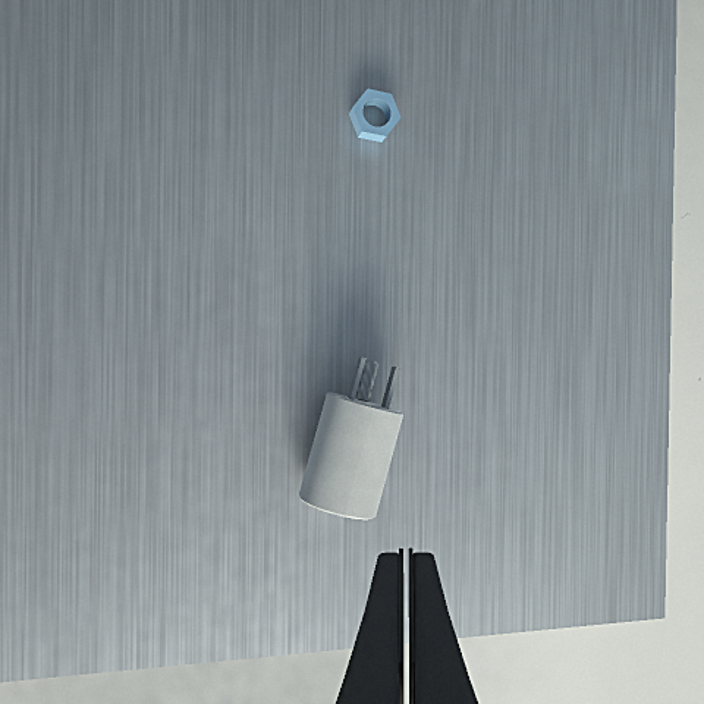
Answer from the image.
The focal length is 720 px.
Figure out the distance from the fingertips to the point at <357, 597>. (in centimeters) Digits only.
13.9
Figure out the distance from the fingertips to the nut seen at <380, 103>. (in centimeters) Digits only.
18.5
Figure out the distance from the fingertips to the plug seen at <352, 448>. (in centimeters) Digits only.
9.7
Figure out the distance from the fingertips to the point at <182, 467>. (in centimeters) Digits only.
13.8
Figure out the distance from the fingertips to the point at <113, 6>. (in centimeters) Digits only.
22.0
